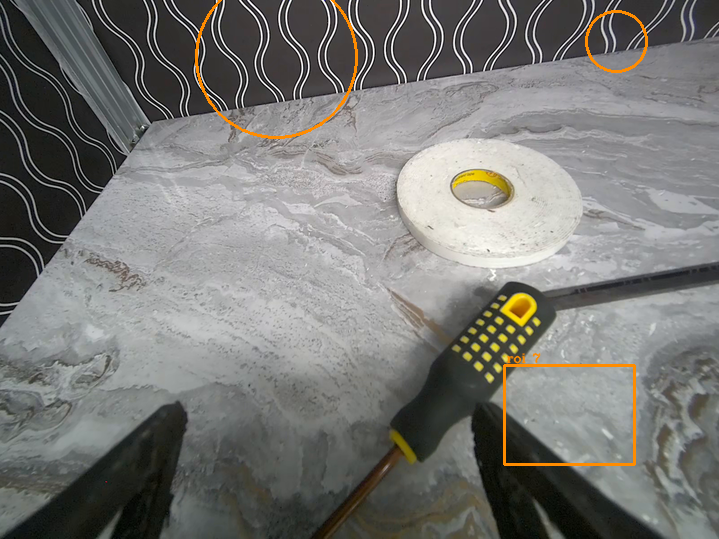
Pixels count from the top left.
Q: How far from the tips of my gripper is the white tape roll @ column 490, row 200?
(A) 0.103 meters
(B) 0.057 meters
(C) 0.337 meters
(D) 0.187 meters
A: (D) 0.187 meters
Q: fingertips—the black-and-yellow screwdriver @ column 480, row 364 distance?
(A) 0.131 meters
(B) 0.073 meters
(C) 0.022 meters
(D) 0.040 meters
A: (B) 0.073 meters
